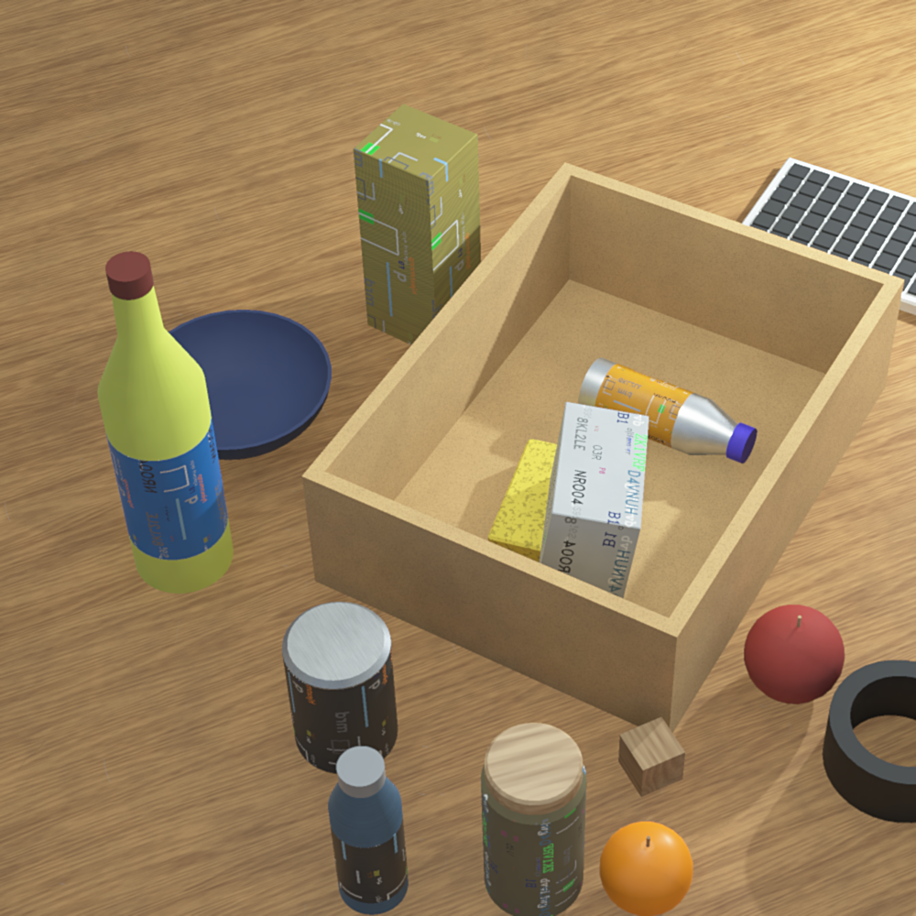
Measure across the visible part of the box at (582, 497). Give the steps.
True span: about 6.7 cm
Opposite edges: (548, 492), (641, 508)
Span in the image = sqrt((641 - 548)^2 + (508 - 492)^2) = 94 px
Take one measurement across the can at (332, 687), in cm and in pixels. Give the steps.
True span: about 7.2 cm
Opposite edges: (289, 694), (393, 679)
Span in the image = sqrt((393 - 289)^2 + (694 - 679)^2) = 105 px
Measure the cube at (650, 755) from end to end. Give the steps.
True span: about 4.5 cm
Opposite edges: (638, 727), (664, 786)
Span in the image = sqrt((664 - 638)^2 + (786 - 727)^2) = 64 px
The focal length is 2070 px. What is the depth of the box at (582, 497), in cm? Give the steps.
Depth = focal length * true span / span in the image = 2070 * 6.7 / 94 = 147.5 cm
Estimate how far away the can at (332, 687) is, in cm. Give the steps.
Depth = focal length * true span / span in the image = 2070 * 7.2 / 105 = 141.9 cm
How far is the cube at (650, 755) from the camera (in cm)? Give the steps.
Depth = focal length * true span / span in the image = 2070 * 4.5 / 64 = 145.5 cm
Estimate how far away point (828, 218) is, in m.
1.822
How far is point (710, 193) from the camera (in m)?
1.870
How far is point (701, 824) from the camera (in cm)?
142.3
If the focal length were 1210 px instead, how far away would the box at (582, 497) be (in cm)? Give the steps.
Depth = focal length * true span / span in the image = 1210 * 6.7 / 94 = 86.2 cm
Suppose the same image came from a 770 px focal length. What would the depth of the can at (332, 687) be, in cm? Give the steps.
Depth = focal length * true span / span in the image = 770 * 7.2 / 105 = 52.8 cm
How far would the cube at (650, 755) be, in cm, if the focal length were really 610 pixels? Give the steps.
Depth = focal length * true span / span in the image = 610 * 4.5 / 64 = 42.9 cm
